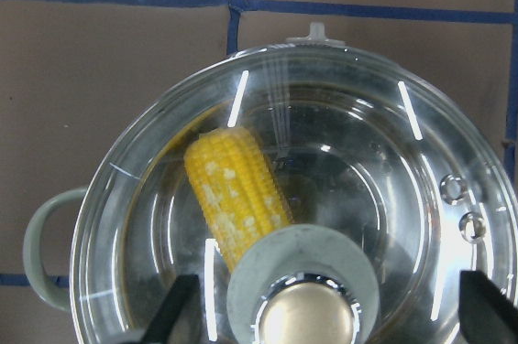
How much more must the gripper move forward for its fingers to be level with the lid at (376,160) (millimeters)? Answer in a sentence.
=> It's 141 mm.
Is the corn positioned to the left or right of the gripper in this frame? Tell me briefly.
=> Left for the corn.
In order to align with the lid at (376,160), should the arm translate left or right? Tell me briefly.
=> Confirmed: right.
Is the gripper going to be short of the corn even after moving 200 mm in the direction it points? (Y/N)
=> N
